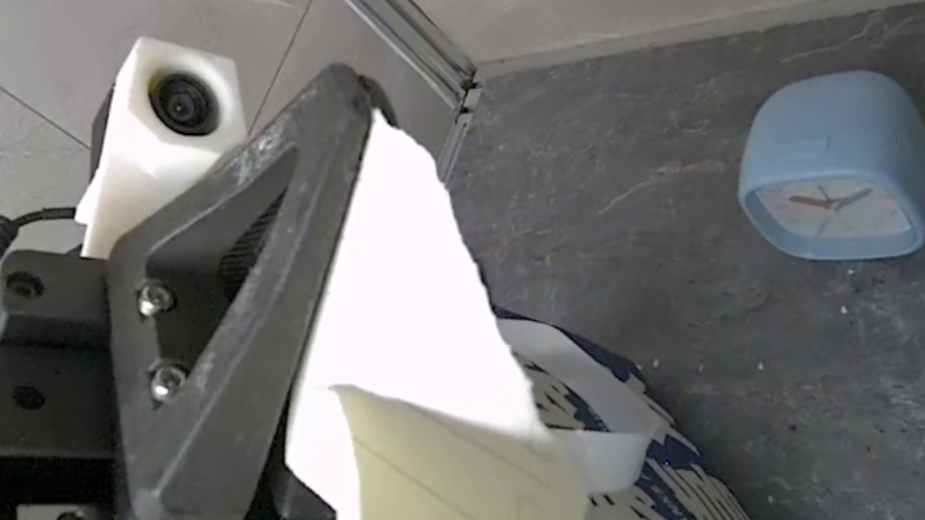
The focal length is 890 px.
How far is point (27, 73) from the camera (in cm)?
70.4
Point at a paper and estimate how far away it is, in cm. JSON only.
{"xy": [404, 330], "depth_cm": 13.6}
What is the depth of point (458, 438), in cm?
12.5
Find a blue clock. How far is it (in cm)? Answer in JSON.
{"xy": [836, 182], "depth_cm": 49.2}
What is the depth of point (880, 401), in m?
0.500
